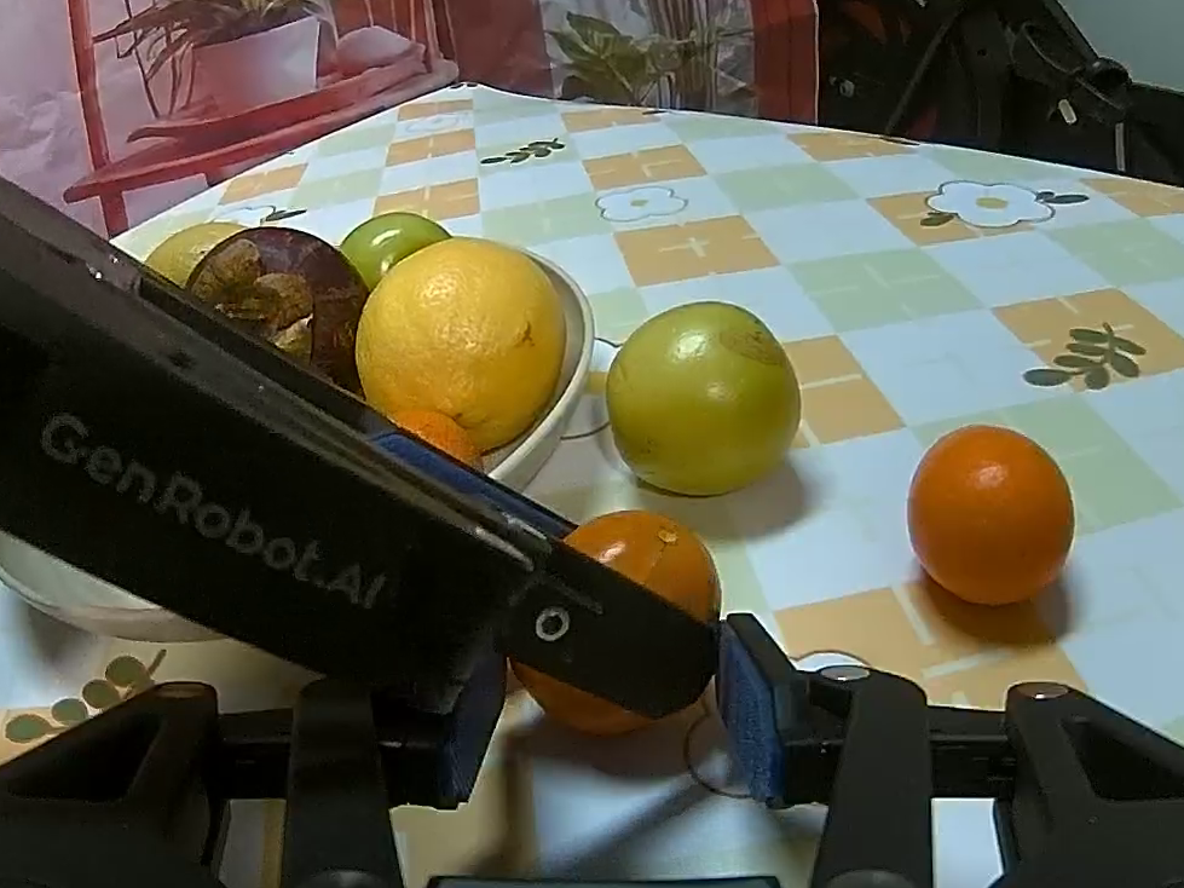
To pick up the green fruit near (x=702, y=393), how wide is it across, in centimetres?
4.5
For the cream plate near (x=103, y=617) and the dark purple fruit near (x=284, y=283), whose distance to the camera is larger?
dark purple fruit
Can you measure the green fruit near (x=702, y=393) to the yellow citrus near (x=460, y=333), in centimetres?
6.1
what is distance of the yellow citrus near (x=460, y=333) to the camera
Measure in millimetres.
218
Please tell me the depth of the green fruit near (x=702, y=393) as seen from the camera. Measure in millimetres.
202
